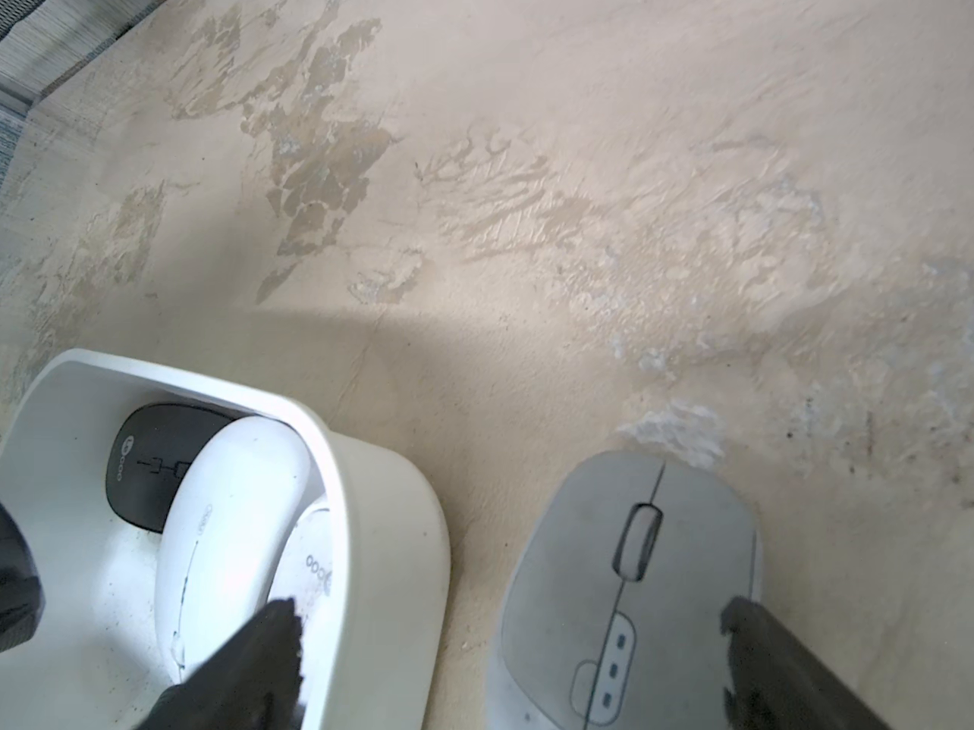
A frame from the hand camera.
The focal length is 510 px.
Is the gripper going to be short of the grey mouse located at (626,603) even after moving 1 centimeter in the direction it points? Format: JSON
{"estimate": true}
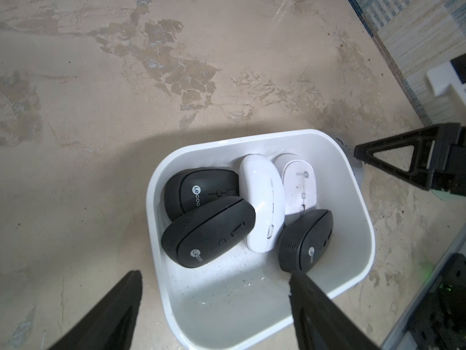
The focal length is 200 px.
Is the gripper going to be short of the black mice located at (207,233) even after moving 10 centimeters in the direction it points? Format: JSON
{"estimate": false}
